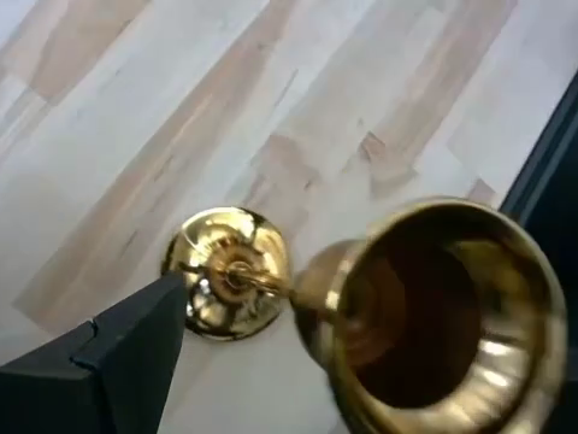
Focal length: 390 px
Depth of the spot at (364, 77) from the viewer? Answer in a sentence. The spot at (364, 77) lies at roughly 23.6 centimetres from the camera.
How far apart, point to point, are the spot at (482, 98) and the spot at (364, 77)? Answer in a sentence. The estimated distance from the spot at (364, 77) to the spot at (482, 98) is 8.6 centimetres.
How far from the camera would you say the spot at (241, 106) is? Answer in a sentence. Measured from the camera, the spot at (241, 106) is 20.8 centimetres away.
